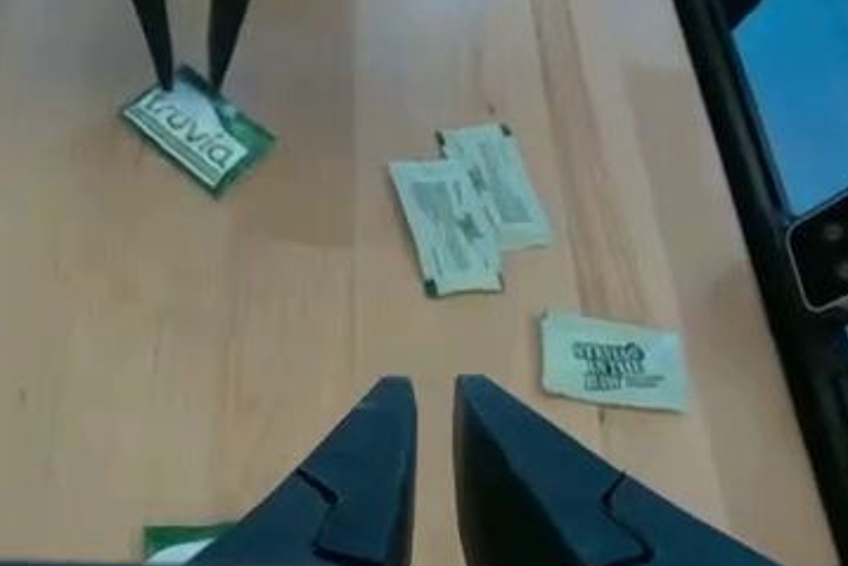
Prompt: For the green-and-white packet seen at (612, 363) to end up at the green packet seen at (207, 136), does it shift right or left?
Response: Left

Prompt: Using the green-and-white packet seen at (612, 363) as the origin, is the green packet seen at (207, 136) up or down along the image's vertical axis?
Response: Up

